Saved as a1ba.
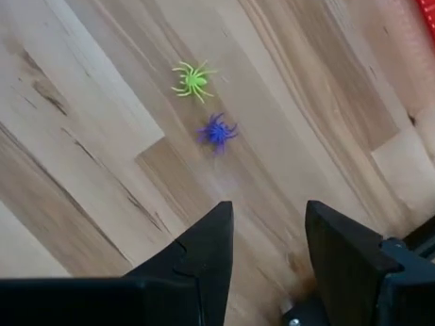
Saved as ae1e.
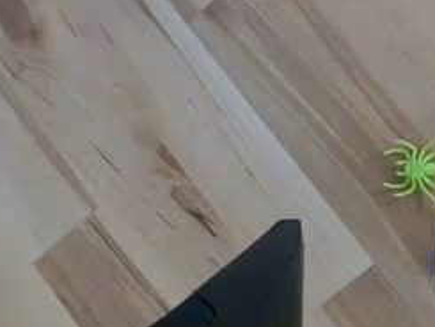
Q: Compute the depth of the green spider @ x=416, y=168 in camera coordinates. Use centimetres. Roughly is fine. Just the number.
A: 25
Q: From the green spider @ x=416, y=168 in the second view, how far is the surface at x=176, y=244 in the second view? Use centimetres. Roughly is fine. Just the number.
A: 12
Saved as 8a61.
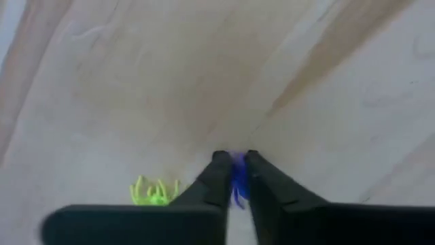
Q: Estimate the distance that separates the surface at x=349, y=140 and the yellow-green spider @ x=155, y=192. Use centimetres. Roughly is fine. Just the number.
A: 9
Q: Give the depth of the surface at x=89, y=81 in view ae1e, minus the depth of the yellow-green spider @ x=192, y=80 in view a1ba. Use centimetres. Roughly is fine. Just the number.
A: 6
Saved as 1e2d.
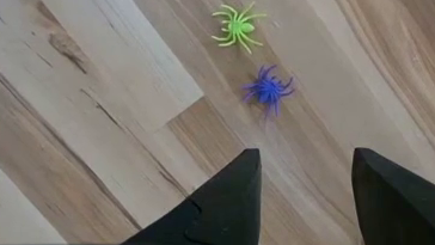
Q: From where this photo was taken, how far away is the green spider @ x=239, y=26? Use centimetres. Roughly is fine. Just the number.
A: 24
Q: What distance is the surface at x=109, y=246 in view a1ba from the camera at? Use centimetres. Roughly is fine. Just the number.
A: 26
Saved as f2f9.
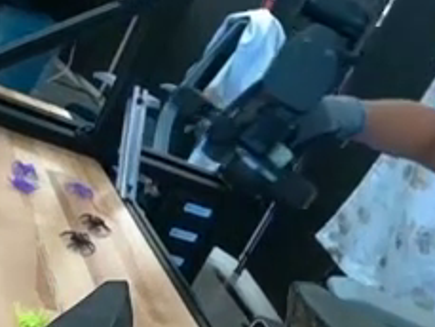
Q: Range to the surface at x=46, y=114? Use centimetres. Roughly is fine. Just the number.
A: 81
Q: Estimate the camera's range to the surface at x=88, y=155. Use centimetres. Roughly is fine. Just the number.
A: 81
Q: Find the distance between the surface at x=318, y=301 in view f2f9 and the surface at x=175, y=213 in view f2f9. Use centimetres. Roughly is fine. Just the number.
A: 83
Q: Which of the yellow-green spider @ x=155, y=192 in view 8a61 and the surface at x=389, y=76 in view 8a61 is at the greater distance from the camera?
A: yellow-green spider @ x=155, y=192 in view 8a61
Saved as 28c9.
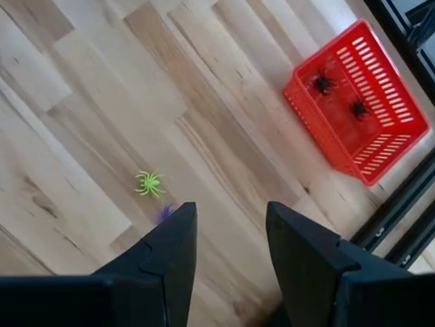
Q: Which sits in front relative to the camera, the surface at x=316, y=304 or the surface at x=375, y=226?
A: surface at x=316, y=304
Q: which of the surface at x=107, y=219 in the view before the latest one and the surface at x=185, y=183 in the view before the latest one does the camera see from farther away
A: surface at x=185, y=183 in the view before the latest one
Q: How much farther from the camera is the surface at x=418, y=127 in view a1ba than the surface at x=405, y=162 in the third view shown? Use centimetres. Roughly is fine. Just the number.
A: 16
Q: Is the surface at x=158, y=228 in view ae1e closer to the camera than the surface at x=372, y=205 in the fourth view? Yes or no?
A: No
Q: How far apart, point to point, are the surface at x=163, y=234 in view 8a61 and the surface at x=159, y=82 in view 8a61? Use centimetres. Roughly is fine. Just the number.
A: 6
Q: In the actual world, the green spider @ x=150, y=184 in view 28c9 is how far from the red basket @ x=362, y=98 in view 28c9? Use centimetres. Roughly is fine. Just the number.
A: 29
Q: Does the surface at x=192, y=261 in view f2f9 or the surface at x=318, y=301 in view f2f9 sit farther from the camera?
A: surface at x=192, y=261 in view f2f9
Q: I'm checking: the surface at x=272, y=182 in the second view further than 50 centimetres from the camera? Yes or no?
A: No
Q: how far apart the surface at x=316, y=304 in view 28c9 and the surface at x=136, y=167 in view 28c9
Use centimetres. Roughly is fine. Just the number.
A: 27
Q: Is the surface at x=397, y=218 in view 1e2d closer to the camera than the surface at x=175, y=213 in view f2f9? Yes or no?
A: Yes
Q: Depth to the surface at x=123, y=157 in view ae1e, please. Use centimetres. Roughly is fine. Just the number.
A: 29
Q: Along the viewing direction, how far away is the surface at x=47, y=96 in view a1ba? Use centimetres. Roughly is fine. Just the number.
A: 24
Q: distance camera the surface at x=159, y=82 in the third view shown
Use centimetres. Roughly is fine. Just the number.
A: 9
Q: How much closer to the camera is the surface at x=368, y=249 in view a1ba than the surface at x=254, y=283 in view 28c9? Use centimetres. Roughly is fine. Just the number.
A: 28
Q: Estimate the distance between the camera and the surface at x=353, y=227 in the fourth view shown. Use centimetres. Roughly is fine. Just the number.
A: 26
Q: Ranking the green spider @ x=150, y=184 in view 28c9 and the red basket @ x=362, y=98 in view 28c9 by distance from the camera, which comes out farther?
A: red basket
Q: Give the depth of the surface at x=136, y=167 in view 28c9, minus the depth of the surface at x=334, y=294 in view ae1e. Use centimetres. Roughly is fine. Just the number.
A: 5
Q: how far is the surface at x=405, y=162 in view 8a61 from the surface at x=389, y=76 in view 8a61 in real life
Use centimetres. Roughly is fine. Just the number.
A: 4
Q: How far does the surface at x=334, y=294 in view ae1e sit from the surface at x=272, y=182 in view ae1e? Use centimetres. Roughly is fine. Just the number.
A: 6
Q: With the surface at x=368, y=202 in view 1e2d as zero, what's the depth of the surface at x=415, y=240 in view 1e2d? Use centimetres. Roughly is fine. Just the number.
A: -2
